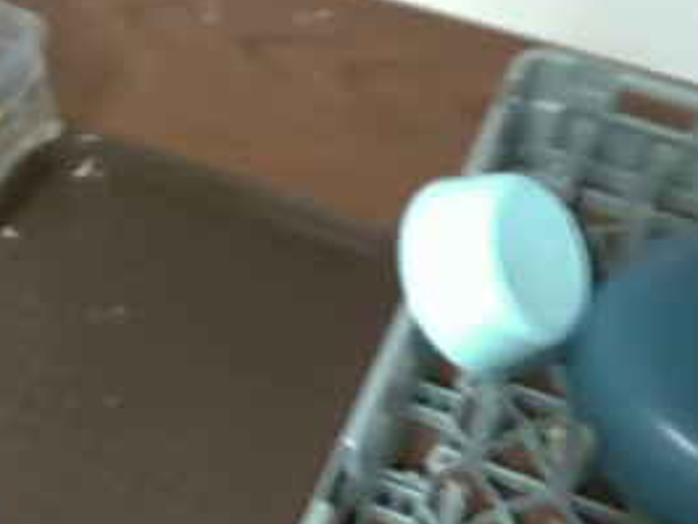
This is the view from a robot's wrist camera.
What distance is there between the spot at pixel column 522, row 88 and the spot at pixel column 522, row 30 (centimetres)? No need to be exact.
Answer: The distance is about 18 cm.
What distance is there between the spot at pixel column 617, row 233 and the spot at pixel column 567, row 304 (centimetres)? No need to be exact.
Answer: The distance is about 15 cm.
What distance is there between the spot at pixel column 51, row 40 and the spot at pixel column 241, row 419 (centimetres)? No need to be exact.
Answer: The distance is about 39 cm.
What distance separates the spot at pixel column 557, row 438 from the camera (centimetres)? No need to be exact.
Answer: 51 cm or so.
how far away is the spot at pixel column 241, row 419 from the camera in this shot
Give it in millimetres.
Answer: About 527 mm from the camera.
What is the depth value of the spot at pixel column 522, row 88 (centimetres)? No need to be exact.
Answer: Depth: 58 cm.
